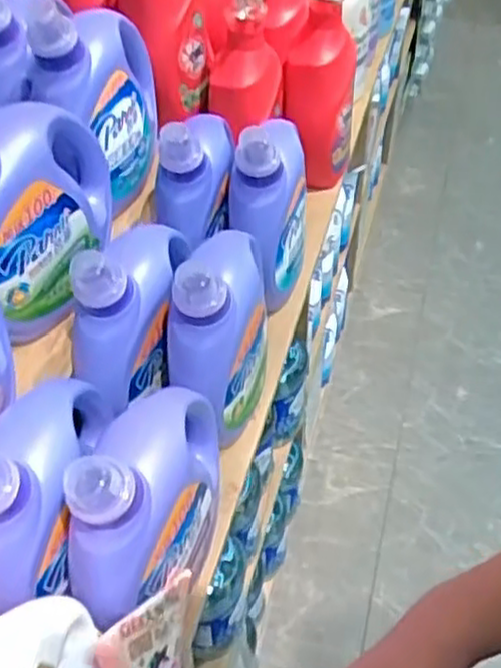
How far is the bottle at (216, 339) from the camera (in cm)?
89.0
